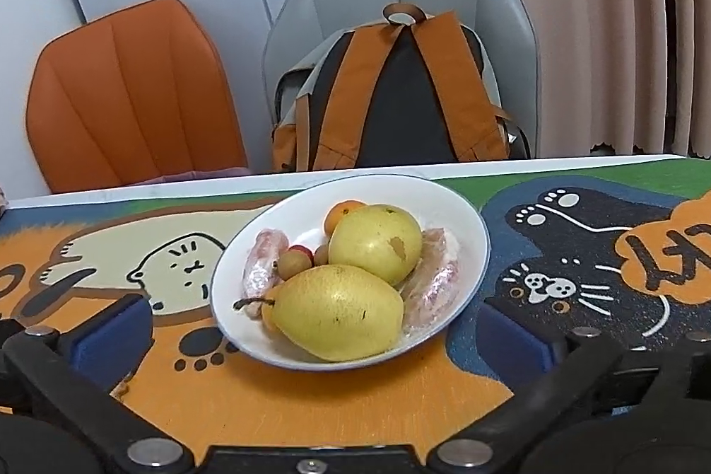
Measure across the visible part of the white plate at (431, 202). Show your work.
Physical size ~ 20.8 cm
Edges: (211, 308), (488, 238)
Apparent size = sqrt((488 - 211)**2 + (308 - 238)**2) = 286 px
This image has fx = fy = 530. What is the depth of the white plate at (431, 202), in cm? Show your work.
Depth = focal length * physical size / apparent size = 530 * 20.8 / 286 = 38.5 cm
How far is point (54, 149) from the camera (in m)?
1.111
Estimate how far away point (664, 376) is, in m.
0.069
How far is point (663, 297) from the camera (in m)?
0.306
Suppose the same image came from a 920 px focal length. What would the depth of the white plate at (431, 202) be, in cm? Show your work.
Depth = focal length * physical size / apparent size = 920 * 20.8 / 286 = 66.9 cm
